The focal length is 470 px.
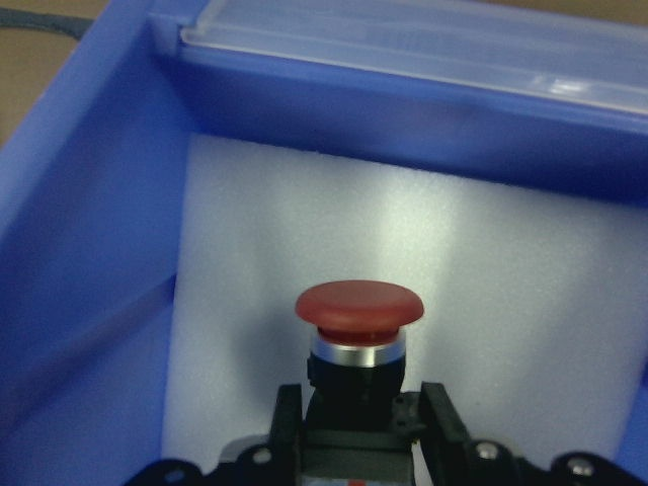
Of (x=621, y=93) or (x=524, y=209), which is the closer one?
(x=621, y=93)

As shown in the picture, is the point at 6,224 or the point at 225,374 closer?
the point at 6,224

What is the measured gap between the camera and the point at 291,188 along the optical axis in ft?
0.542

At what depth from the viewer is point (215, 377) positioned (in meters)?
0.181

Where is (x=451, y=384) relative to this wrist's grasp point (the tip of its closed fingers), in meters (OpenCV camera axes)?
(0.035, -0.006, 0.015)

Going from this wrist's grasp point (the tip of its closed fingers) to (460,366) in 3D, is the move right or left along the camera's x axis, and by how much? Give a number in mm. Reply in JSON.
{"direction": "right", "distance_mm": 38}

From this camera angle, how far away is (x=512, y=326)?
0.556 ft

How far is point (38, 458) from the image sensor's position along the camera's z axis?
0.108m

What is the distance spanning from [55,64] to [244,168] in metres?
0.099

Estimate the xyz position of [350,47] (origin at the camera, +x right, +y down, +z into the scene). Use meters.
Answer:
(0.007, -0.052, 0.123)

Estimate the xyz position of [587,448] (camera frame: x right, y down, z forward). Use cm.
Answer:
(9.9, 7.7, 17.6)

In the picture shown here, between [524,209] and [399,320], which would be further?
[524,209]

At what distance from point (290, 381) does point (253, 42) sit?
12.0 centimetres

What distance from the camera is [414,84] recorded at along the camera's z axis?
121 millimetres

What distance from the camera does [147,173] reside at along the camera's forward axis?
13.5cm

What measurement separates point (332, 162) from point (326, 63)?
0.046 metres

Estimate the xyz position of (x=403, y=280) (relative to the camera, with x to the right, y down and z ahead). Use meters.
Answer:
(0.028, 0.013, 0.170)

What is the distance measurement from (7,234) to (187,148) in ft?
0.271

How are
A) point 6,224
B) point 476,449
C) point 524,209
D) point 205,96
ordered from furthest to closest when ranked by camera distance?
point 524,209
point 205,96
point 476,449
point 6,224

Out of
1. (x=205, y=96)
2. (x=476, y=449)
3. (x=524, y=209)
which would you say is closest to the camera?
(x=476, y=449)

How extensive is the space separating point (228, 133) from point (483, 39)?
8.4 centimetres

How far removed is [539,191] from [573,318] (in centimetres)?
4.7

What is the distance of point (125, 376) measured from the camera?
0.146 metres

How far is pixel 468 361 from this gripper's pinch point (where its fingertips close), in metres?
0.045

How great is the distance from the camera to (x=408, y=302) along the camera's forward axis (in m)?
0.144

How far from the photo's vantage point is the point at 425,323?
17.2 centimetres

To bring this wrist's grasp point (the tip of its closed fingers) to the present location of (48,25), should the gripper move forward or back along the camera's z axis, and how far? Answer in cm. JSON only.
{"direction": "forward", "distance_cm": 2.8}
